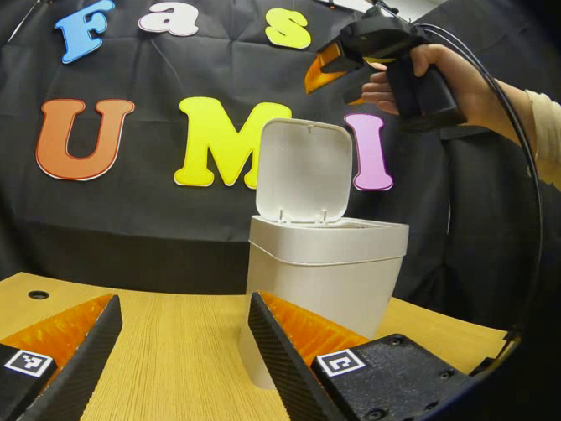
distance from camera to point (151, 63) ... 56.9 centimeters
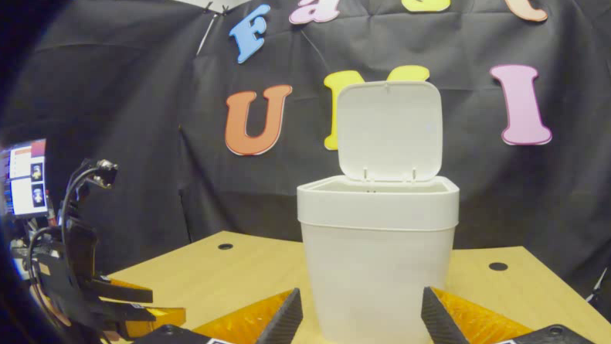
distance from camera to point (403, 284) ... 24.7 centimeters
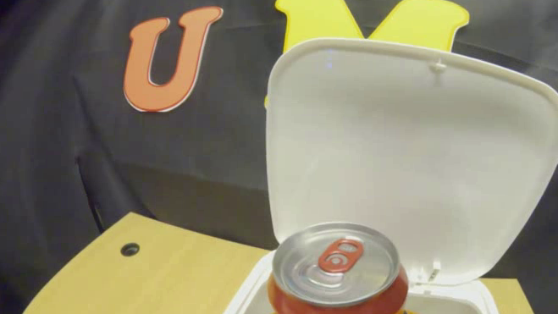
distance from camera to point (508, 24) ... 29.2 centimeters
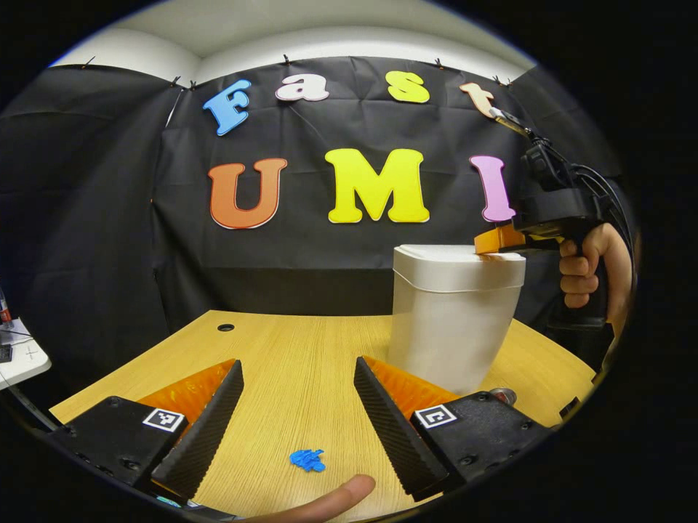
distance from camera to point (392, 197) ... 71.8 centimeters
